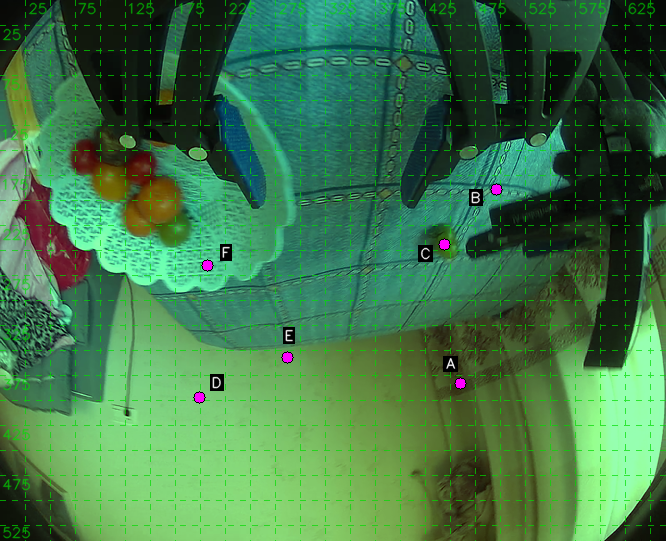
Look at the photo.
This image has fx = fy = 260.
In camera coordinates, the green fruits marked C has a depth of 28.6 centimeters.
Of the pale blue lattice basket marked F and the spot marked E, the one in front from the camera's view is the pale blue lattice basket marked F.
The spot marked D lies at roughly 93.1 centimeters from the camera.
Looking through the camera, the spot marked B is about 25.0 centimeters away.
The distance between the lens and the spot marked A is 97.4 centimeters.
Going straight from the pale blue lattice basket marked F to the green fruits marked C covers 26.1 centimeters.
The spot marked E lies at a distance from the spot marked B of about 106.4 centimeters.
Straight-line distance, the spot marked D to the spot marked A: 118.1 centimeters.
